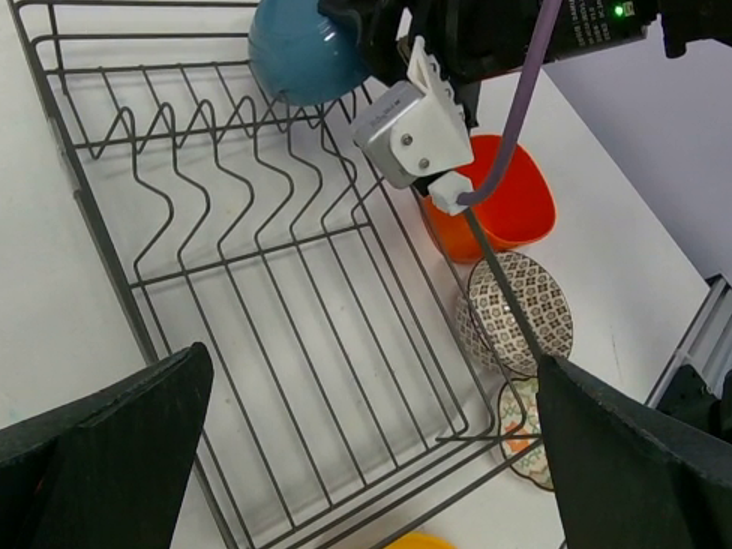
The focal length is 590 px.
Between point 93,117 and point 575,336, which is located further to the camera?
point 575,336

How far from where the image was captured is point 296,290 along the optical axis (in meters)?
0.472

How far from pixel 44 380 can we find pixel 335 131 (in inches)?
12.79

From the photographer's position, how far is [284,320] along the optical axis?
0.457 m

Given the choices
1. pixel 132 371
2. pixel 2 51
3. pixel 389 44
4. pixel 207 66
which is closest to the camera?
pixel 389 44

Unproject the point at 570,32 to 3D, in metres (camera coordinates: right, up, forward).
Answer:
(0.108, 0.128, 0.308)

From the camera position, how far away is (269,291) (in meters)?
0.460

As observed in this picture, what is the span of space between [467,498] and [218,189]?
0.321 meters

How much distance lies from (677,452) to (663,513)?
0.010m

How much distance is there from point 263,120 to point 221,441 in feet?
0.861

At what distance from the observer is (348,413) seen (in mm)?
452

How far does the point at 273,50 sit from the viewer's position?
1.400 feet

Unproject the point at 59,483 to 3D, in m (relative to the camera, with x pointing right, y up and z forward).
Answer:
(-0.044, -0.030, 0.085)

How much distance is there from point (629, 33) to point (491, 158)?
0.893 feet

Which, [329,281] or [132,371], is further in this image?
[329,281]

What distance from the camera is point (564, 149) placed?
0.727 meters

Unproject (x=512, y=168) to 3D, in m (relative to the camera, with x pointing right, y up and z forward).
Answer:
(0.145, 0.104, 0.578)

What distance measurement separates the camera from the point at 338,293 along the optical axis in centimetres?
48.9

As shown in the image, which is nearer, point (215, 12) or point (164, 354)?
point (164, 354)

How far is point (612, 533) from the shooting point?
0.094 meters

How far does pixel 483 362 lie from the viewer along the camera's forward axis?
0.511 m

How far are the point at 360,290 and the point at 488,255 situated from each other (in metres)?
0.119

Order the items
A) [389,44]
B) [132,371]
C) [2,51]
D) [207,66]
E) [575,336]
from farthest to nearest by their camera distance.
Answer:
1. [575,336]
2. [207,66]
3. [2,51]
4. [132,371]
5. [389,44]
